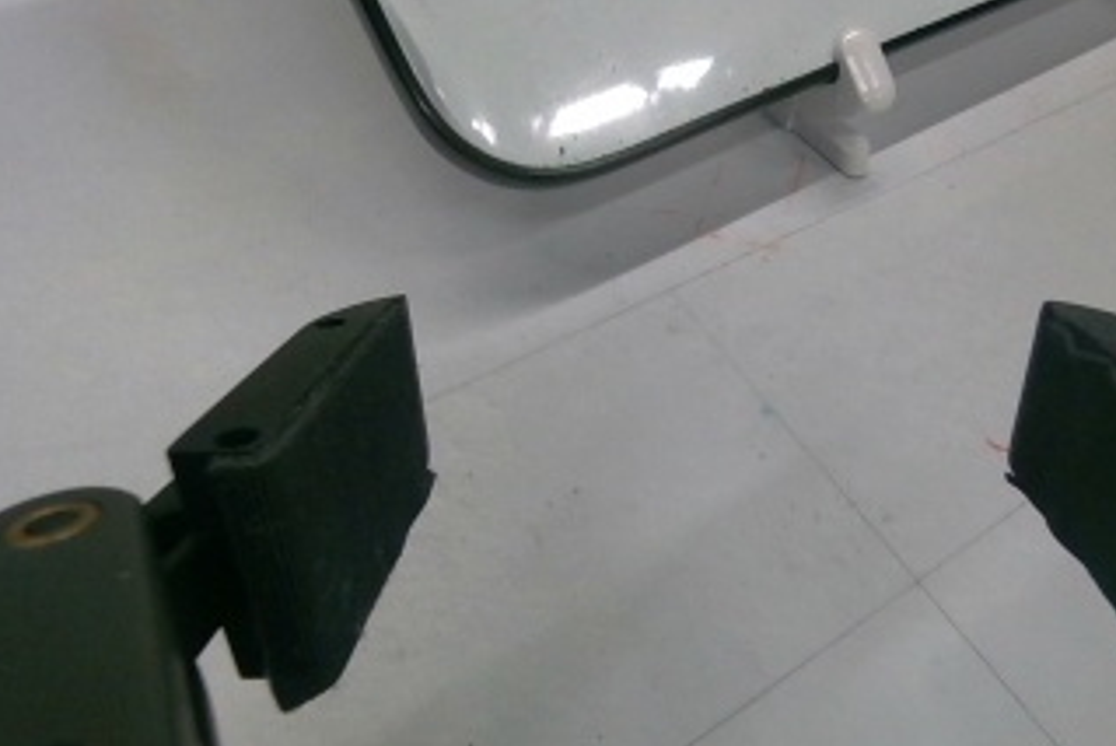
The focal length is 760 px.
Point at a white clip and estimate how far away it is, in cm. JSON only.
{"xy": [816, 113], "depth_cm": 22.0}
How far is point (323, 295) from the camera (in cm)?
19.0
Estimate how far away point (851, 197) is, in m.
0.22
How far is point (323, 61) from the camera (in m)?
0.24
